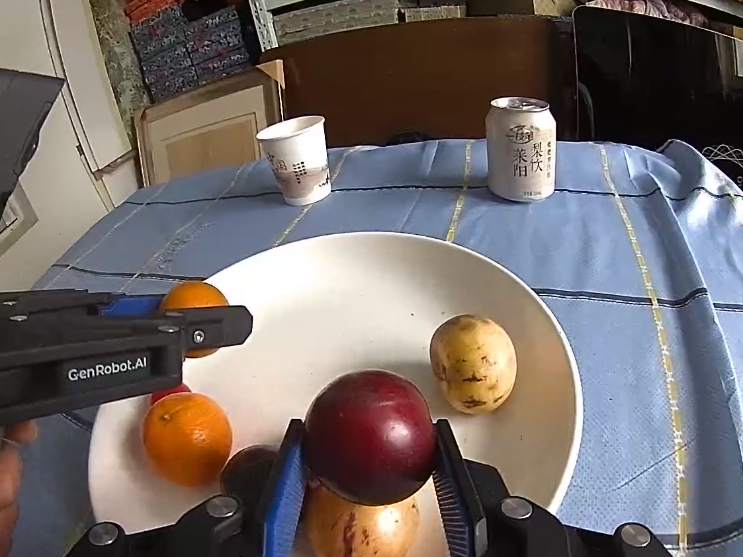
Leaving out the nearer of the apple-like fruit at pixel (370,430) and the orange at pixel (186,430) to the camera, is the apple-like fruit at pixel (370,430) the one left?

no

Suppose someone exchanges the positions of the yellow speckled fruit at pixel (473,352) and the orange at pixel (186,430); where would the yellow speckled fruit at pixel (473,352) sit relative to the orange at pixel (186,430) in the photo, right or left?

left

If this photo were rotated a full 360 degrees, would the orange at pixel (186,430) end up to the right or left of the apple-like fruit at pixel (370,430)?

left

